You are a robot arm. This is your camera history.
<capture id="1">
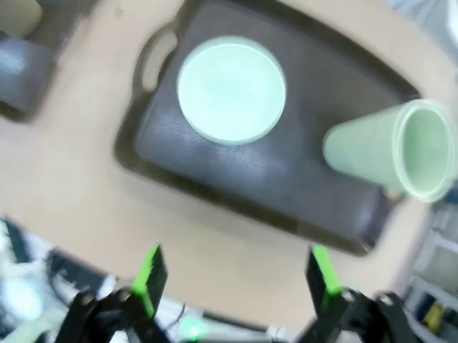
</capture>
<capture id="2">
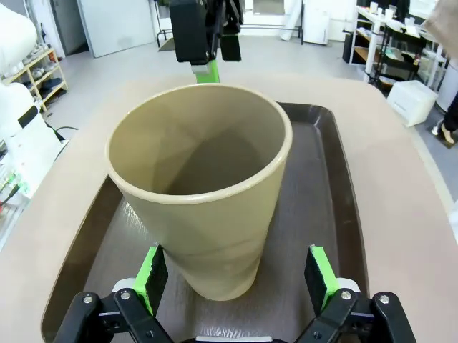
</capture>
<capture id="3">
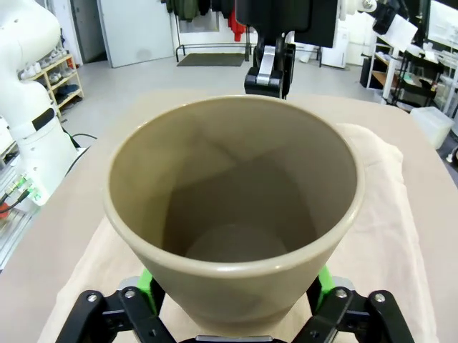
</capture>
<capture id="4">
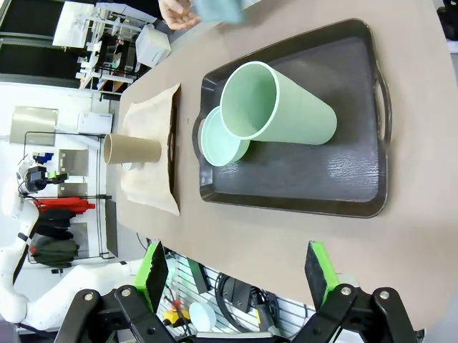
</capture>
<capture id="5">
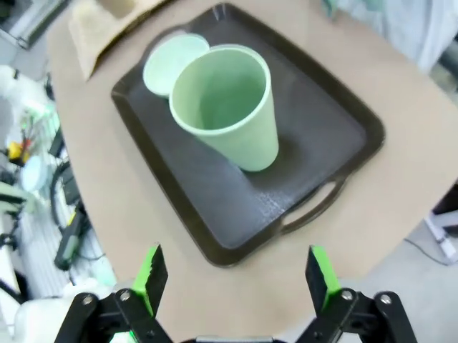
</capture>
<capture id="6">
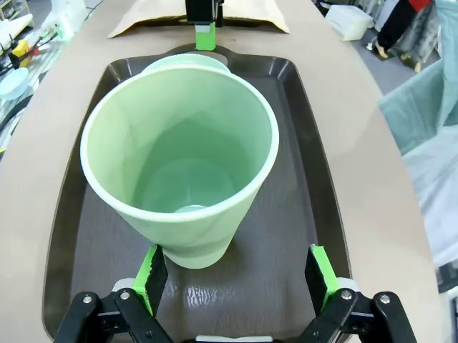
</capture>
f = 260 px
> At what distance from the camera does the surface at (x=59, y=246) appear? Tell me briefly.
213 millimeters or so.
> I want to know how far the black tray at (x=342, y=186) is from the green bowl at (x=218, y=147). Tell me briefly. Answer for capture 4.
It comes to 245 millimeters.
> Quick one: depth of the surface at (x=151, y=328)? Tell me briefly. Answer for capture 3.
About 73 millimeters from the camera.
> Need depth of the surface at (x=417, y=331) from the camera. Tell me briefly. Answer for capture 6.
Maybe 198 millimeters.
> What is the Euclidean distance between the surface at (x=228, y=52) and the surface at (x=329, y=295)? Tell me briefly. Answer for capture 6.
Just about 359 millimeters.
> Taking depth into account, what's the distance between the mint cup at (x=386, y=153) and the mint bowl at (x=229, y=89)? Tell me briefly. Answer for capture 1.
182 millimeters
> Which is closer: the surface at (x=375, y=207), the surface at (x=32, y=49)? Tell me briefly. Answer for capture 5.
The surface at (x=375, y=207) is nearer.
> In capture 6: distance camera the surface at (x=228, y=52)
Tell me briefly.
About 360 millimeters from the camera.
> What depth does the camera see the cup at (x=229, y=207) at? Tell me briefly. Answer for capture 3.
148 millimeters, roughly.
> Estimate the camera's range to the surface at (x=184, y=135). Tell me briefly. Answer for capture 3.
Close to 115 millimeters.
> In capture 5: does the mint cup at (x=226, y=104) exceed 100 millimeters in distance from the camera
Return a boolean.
true
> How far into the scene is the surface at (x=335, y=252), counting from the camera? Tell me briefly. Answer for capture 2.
Roughly 236 millimeters from the viewpoint.
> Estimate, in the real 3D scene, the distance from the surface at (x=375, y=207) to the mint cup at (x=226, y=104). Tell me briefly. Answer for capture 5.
That's roughly 224 millimeters.
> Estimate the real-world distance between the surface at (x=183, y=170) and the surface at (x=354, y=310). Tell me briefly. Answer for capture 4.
Around 610 millimeters, point to point.
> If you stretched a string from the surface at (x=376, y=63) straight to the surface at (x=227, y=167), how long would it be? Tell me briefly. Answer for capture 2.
That's roughly 2710 millimeters.
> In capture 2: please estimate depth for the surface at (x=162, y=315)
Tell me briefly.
205 millimeters, roughly.
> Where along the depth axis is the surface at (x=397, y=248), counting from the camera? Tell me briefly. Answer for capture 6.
I'd estimate 250 millimeters.
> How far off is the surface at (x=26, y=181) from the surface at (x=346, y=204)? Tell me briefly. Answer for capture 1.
About 477 millimeters apart.
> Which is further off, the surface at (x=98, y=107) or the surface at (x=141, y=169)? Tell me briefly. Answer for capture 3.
That would be the surface at (x=98, y=107).
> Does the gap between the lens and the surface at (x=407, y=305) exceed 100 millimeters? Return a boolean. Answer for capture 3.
true
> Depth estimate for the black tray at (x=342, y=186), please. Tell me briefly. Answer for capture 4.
It's roughly 353 millimeters from the lens.
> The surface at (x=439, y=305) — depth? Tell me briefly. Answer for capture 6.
Looks like 212 millimeters.
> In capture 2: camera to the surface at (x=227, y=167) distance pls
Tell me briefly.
Roughly 160 millimeters.
